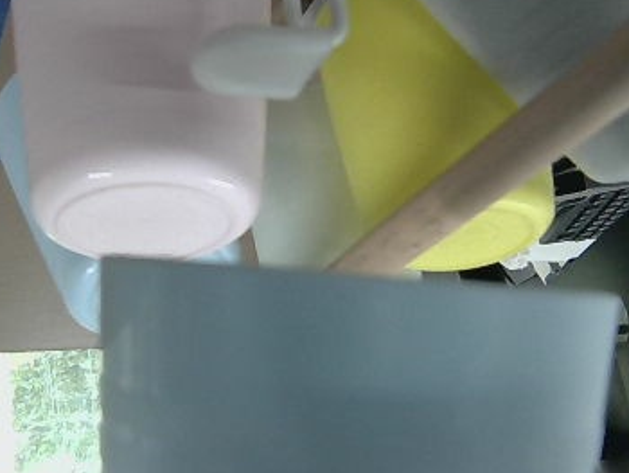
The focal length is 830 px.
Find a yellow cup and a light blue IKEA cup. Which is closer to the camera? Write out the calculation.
Yellow cup: pixel (412, 99), depth ≈ 24.2 cm
Light blue IKEA cup: pixel (340, 454), depth ≈ 7.8 cm
Comparison: 7.8 < 24.2
Closer to the camera: light blue IKEA cup
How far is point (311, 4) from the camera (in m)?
0.39
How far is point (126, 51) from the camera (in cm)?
19.3
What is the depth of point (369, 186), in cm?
24.6
